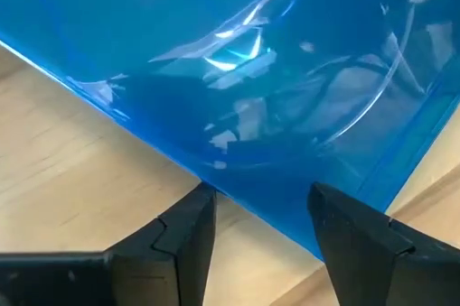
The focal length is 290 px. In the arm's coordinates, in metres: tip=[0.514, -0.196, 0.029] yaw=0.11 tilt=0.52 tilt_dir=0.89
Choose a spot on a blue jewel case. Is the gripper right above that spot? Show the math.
Blue jewel case: at (295, 98)
Spot straight below the gripper: (257, 192)
Error right in the picture: about 0.017 m
Error up in the picture: about 0.039 m
Picture right, in the arm's axes = (cos(yaw), sin(yaw)) = (cos(0.11), sin(0.11)) = (0.994, 0.110)
Picture up, in the arm's axes = (-sin(yaw), cos(yaw)) = (-0.110, 0.994)
Move = error right * picture right + error up * picture up = 0.017 * (0.994, 0.110) + 0.039 * (-0.110, 0.994) = (0.013, 0.041) m
Target = tip + move = (0.514, -0.196) + (0.013, 0.041) = (0.527, -0.155) m
Distance to move = sqrt(0.013^2 + 0.041^2) = 0.043 m
Lined up (within 0.02 m)? 0.043 >= 0.02, so no
